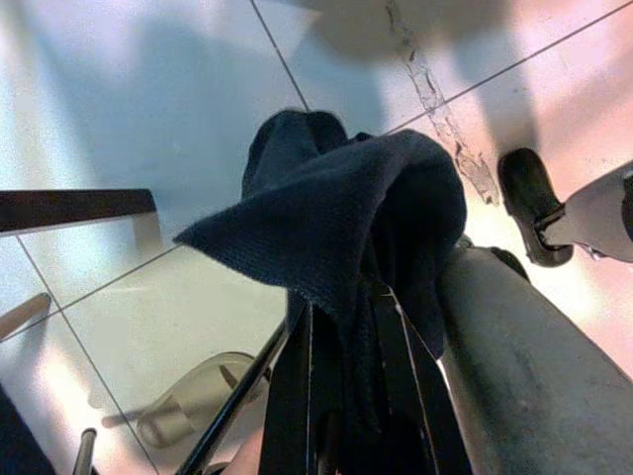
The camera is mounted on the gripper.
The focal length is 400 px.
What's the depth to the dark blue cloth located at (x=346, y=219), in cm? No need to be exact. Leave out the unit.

8

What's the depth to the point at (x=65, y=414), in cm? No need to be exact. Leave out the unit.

81

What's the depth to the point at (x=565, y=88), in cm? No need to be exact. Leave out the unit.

61

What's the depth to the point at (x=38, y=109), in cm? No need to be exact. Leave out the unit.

70

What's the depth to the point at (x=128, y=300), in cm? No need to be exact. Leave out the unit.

75

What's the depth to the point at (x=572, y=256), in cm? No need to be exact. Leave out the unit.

63

